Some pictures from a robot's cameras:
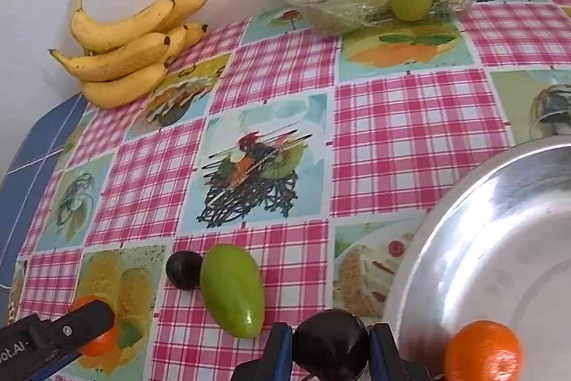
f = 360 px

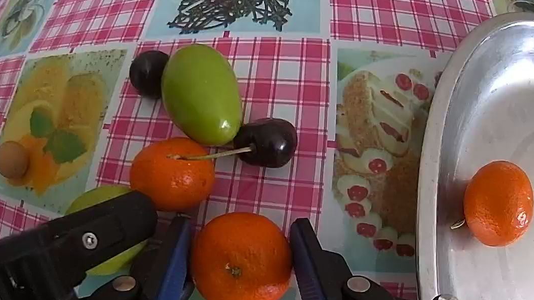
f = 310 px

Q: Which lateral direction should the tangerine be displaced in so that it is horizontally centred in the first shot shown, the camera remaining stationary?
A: left
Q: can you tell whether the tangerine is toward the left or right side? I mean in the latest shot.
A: left
